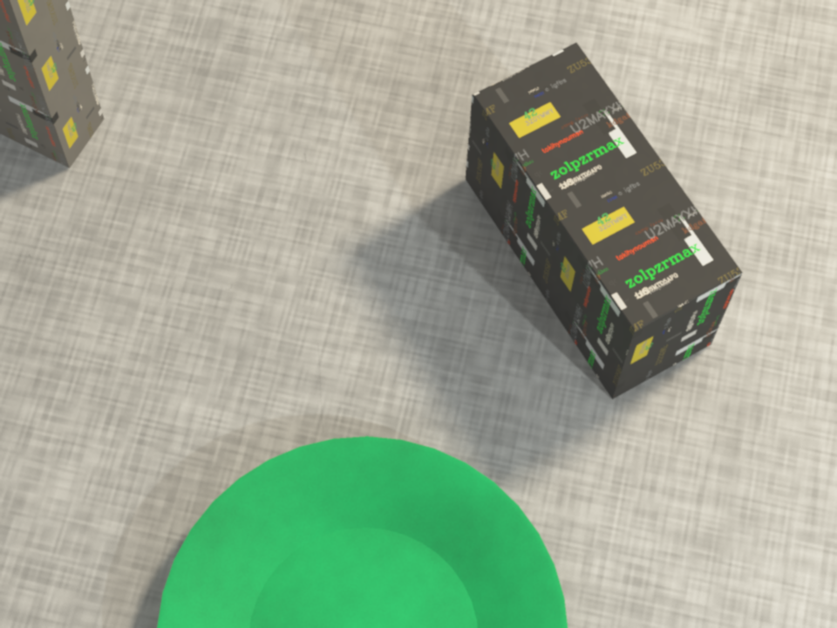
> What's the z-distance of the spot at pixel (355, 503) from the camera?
0.908 metres or so.
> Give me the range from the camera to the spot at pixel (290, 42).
I'd say 1.030 metres.
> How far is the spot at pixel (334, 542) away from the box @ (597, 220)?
Around 0.215 metres.
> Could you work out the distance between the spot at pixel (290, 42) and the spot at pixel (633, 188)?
Estimated: 0.254 metres.
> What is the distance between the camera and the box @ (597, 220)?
0.879 metres from the camera.
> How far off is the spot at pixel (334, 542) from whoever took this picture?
It's about 0.904 metres away.
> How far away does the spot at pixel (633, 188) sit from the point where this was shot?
Roughly 0.887 metres.
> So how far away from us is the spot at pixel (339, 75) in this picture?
That's 1.022 metres.
